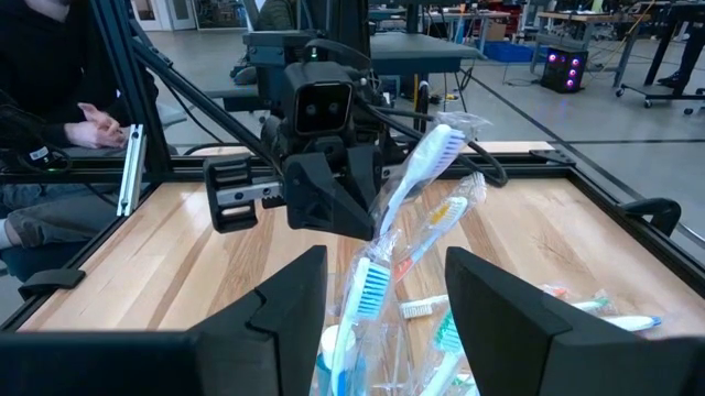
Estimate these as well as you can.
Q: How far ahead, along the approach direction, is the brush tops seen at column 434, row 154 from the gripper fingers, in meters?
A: 0.073
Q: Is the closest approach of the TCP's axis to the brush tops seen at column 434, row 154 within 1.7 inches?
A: Yes.
